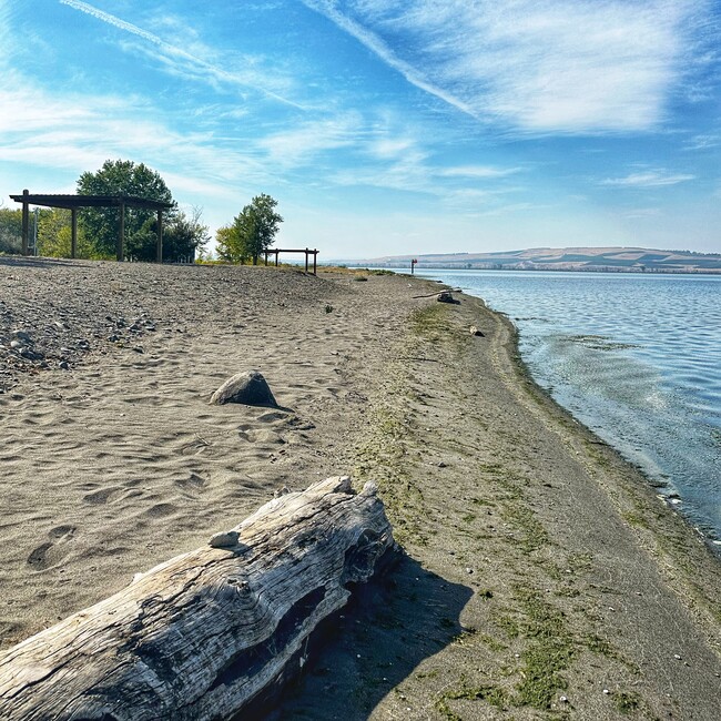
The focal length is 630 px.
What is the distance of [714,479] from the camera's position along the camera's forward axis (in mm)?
8859

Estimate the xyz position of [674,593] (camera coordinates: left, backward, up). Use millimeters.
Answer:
(-2674, -5344, -1985)

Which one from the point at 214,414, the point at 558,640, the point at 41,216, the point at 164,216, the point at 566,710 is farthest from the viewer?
the point at 41,216

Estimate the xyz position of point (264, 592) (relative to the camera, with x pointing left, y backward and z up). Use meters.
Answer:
(0.53, -3.48, -1.29)

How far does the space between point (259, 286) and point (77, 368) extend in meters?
15.4

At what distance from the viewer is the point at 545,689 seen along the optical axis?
378 centimetres

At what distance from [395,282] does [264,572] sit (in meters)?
47.5

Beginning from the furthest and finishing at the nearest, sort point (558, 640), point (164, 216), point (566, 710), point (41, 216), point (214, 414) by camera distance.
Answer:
1. point (41, 216)
2. point (164, 216)
3. point (214, 414)
4. point (558, 640)
5. point (566, 710)

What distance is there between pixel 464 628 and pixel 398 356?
10883 mm

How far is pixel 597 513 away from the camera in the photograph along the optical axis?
23.2ft

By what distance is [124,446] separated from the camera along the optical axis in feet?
22.3

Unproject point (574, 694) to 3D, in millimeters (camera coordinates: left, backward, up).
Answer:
(-1279, -3764, -2003)

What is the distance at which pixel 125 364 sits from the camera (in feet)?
34.1

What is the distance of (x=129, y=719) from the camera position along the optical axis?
2.62m

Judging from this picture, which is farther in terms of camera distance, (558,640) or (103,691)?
(558,640)

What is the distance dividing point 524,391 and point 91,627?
11.9m

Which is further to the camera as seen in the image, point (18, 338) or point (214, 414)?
point (18, 338)

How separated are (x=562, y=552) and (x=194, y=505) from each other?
133 inches

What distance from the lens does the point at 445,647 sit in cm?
411

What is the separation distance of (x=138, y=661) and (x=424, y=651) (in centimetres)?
195

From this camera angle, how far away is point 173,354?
1170 centimetres

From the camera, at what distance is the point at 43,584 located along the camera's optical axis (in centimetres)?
422
